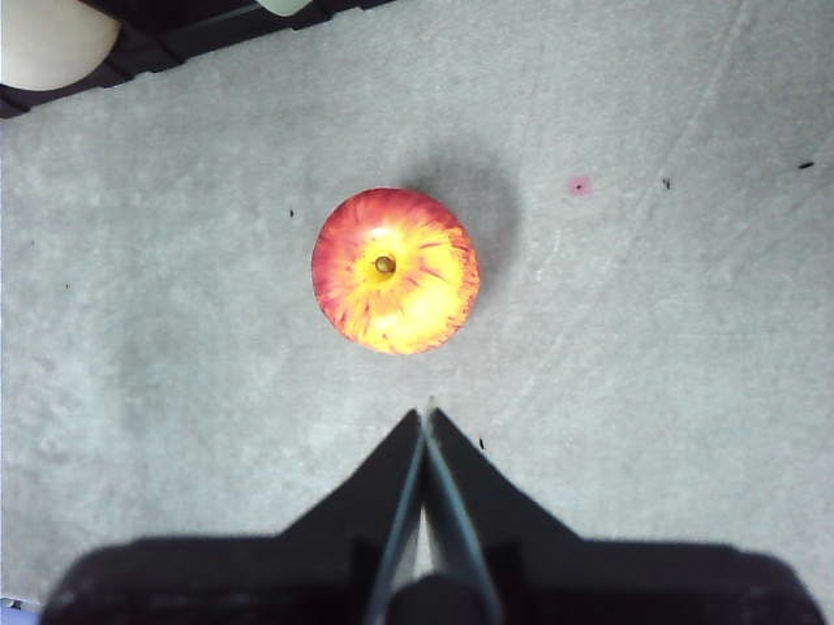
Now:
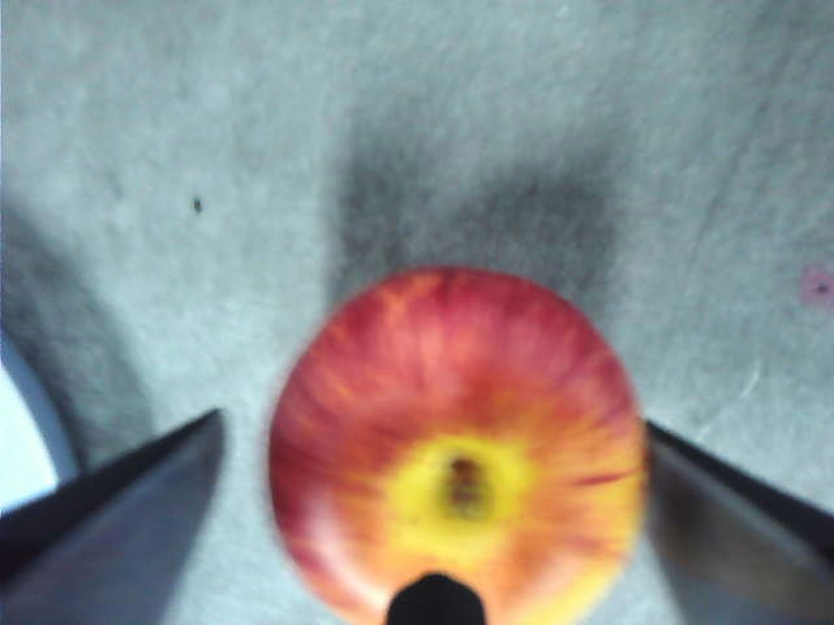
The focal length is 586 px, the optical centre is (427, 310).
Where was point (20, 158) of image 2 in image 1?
[213, 207]
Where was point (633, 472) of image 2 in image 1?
[442, 243]
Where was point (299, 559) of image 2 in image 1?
[324, 303]
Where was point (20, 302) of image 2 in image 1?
[214, 278]
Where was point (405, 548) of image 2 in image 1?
[361, 290]
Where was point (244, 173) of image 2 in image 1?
[311, 192]
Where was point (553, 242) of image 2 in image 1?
[452, 192]
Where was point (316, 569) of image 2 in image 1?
[330, 305]
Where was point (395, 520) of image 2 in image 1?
[357, 279]
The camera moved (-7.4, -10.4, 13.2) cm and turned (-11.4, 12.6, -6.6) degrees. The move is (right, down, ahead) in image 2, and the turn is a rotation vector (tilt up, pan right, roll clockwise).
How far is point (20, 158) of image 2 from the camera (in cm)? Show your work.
Match in image 1: (213, 207)
Lens distortion: small
Corrected for the turn = (213, 207) rotated by (11.4, -12.6, 6.6) degrees = (54, 22)
Shift in y = 22 - 158 = -136 px
Pixels from centre = 22 - 310 = -288 px
Depth = (focal length · move down - pixels from centre · move ahead) / shift = (586 · (-10.4) - (-288) · 13.2) / (-136) = (-6094.4 - (-3801.6)) / (-136) = -2292.8 / (-136) = 16.9 cm
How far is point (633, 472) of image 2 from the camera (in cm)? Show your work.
Match in image 1: (442, 243)
Lens distortion: small
Corrected for the turn = (442, 243) rotated by (11.4, -12.6, 6.6) degrees = (325, 113)
Shift in y = 113 - 472 = -359 px
Pixels from centre = 113 - 310 = -197 px
Depth = (focal length · move down - pixels from centre · move ahead) / shift = (586 · (-10.4) - (-197) · 13.2) / (-359) = (-6094.4 - (-2600.4)) / (-359) = -3494 / (-359) = 9.7 cm
